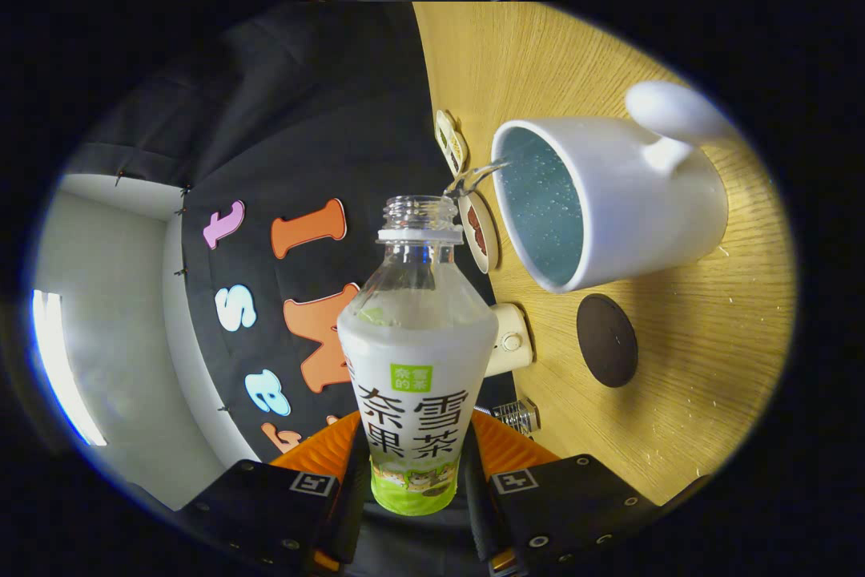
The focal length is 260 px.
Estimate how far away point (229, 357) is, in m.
0.91
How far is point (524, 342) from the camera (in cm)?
43.4
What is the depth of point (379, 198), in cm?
76.9
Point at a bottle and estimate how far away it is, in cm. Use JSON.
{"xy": [417, 323], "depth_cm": 7.8}
